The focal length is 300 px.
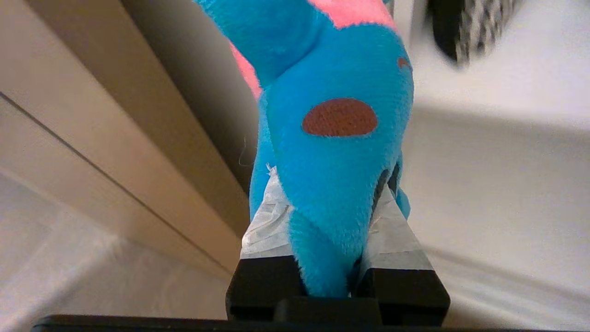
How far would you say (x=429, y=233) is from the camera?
0.69 meters

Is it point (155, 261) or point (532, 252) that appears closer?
point (532, 252)

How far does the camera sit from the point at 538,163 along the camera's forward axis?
72.8cm

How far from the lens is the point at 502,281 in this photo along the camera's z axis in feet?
2.03

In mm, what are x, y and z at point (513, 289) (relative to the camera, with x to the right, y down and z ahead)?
(448, 246, 610)

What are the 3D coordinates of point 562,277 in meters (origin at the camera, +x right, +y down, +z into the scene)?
(0.537, 0.216, 0.599)

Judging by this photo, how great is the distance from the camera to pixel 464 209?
706 mm

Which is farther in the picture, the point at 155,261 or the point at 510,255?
the point at 155,261

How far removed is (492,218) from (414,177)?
0.639 ft

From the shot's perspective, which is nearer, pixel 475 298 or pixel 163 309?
pixel 475 298

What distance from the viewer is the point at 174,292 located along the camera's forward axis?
82.1 cm

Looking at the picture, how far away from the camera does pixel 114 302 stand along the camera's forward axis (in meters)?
0.84

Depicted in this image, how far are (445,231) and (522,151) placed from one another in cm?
30.3

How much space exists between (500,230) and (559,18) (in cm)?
45.1

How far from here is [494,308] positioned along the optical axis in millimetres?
606

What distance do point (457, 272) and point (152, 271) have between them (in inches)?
31.87

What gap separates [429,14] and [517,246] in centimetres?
54.1

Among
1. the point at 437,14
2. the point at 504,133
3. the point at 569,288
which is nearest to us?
the point at 437,14

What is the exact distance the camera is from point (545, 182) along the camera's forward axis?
0.70 m

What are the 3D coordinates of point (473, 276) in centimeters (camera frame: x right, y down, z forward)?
(38.1, 22.8, 63.7)

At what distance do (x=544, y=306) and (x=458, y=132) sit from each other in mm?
444

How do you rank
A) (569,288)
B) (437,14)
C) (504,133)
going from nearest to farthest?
(437,14), (569,288), (504,133)

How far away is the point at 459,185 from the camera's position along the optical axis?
29.06 inches
